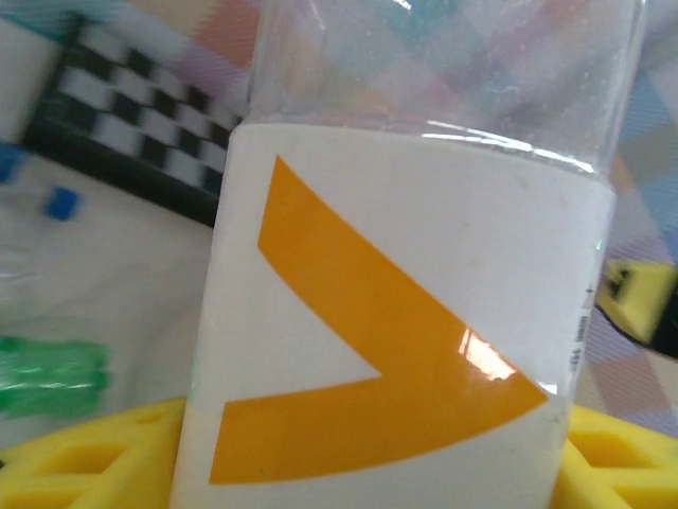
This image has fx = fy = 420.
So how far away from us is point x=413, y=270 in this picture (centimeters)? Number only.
6.5
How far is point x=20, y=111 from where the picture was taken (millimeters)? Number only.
423
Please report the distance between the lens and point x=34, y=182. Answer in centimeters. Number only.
40.2
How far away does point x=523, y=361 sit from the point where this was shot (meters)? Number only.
0.067
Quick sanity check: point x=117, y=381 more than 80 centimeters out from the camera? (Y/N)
N
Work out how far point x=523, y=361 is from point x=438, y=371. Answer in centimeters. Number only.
1.5
